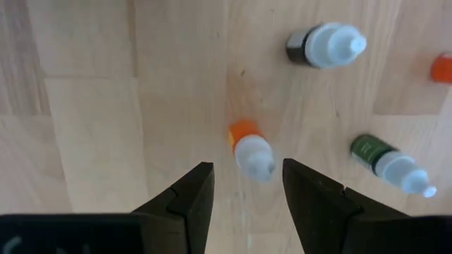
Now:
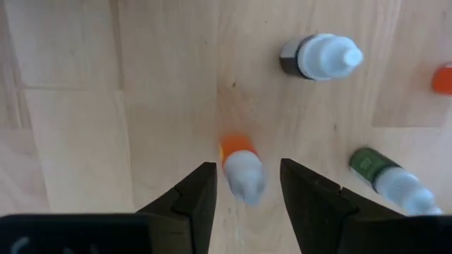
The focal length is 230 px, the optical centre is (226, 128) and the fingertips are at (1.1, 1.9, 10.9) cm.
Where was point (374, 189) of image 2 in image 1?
[374, 172]
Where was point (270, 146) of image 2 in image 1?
[277, 131]
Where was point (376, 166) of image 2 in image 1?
[376, 150]
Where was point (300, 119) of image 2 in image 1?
[305, 106]
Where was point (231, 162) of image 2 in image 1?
[241, 145]
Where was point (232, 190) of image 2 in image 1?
[244, 170]
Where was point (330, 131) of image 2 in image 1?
[332, 118]
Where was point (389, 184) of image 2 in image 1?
[388, 167]
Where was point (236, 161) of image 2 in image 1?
[247, 145]
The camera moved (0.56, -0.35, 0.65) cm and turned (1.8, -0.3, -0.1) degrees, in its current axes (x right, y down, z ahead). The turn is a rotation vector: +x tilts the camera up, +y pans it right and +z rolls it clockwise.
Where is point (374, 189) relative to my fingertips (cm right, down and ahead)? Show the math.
In image 1: (374, 172)
Lens distortion: small
Corrected for the turn = (374, 172) rotated by (-1.8, 0.3, 0.1) degrees = (377, 180)
Shift in y = 180 - 189 = -9 px, too small to triangulate
Depth ≈ 12.0 cm
Right of the camera = (x - centre x) * depth / focal length = (374 - 226) * 12.0 / 230 = 7.7 cm
Down from the camera = (y - centre y) * depth / focal length = (189 - 128) * 12.0 / 230 = 3.2 cm
From the fingertips = (right, down, depth) - fingertips = (7.7, 3.2, 12.0) - (1.1, 1.9, 10.9) = (6.6, 1.3, 1.1) cm
Between the fingers? no
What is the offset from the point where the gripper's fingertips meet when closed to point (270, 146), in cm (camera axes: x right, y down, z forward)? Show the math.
In image 1: (277, 131)
Lens distortion: small
Corrected for the turn = (277, 131) rotated by (-1.8, 0.3, 0.1) degrees = (278, 138)
Shift in x = 278 - 270 = 8 px, too small to triangulate
Depth ≈ 13.2 cm
Right of the camera = (x - centre x) * depth / focal length = (270 - 226) * 13.2 / 230 = 2.5 cm
Down from the camera = (y - centre y) * depth / focal length = (146 - 128) * 13.2 / 230 = 1.0 cm
From the fingertips = (right, down, depth) - fingertips = (2.5, 1.0, 13.2) - (1.1, 1.9, 10.9) = (1.4, -0.9, 2.3) cm
Between the fingers? no
